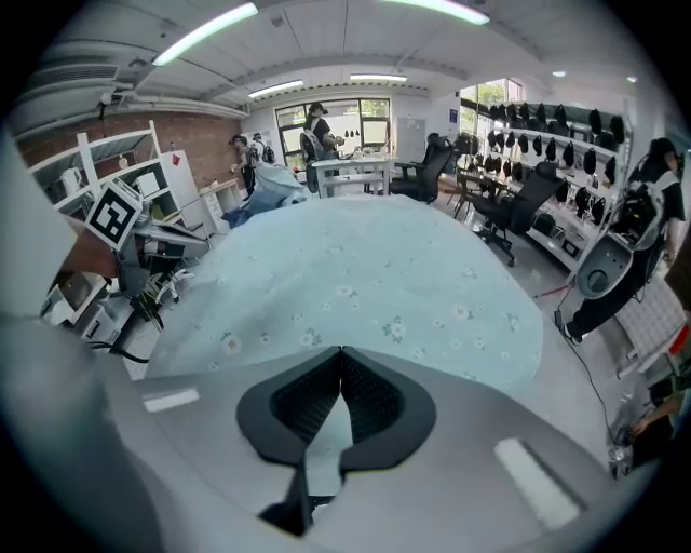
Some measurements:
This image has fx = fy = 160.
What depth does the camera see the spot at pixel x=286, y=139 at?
14.1 feet.
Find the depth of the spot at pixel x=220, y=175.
10.2 feet.
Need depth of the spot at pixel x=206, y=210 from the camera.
7.8 feet.
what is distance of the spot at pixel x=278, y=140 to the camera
13.8 feet.
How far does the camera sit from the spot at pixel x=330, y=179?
5.9 feet.
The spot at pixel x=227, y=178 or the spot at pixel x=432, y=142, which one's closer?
The spot at pixel x=432, y=142.
